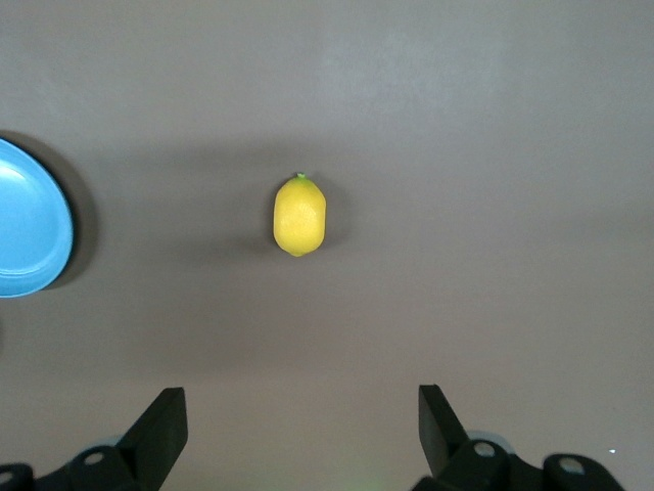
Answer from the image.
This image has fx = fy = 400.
The width of the lemon seen at (x=300, y=204) is 55 millimetres.
The blue plate seen at (x=35, y=212) and the lemon seen at (x=300, y=204) are 322 millimetres apart.
The lemon seen at (x=300, y=204) sits 419 millimetres from the camera.
The distance between the lens and the blue plate seen at (x=35, y=212) is 464 millimetres.
The real-world length of the lemon seen at (x=300, y=204) comes to approximately 93 millimetres.
